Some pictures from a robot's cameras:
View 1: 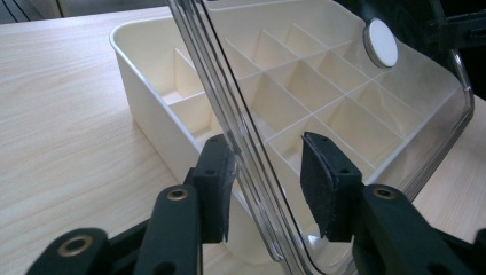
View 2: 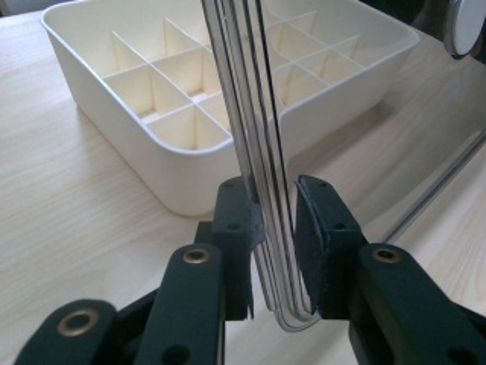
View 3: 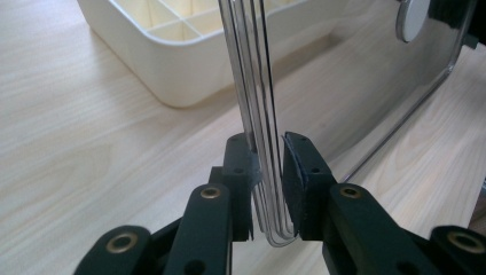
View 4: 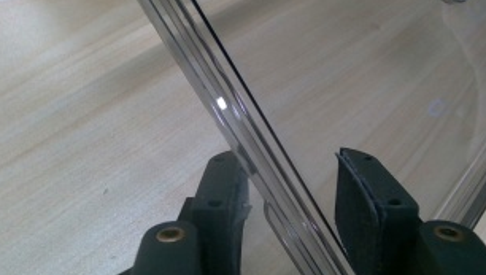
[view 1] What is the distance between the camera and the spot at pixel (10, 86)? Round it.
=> 22 cm
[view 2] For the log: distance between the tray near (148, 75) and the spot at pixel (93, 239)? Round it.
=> 14 cm
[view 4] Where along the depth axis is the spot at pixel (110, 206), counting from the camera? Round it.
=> 13 cm
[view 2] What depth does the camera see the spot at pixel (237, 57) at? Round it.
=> 7 cm
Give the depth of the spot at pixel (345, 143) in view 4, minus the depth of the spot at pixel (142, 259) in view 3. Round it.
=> 11 cm
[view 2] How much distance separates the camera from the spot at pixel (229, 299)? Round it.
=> 8 cm
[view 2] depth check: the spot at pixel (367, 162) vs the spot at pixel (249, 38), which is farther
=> the spot at pixel (367, 162)
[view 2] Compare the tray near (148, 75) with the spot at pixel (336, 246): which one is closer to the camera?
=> the spot at pixel (336, 246)
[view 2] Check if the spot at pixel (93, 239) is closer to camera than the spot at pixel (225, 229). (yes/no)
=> no
